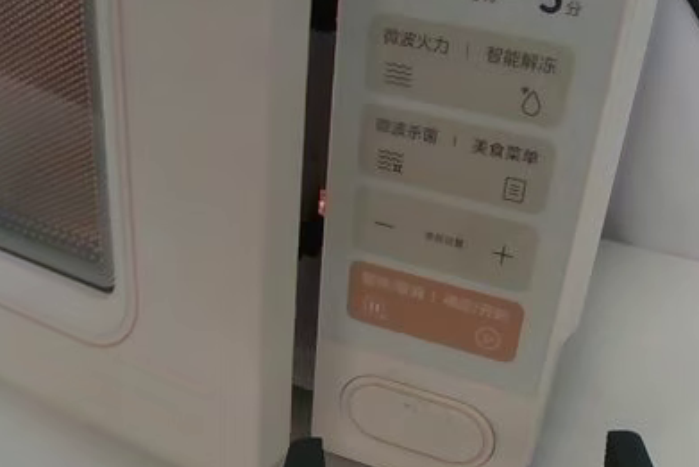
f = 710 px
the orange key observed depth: 9.0 inches
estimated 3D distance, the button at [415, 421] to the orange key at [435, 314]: 1.8 inches
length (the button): 2.3 inches
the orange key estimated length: 2.3 inches
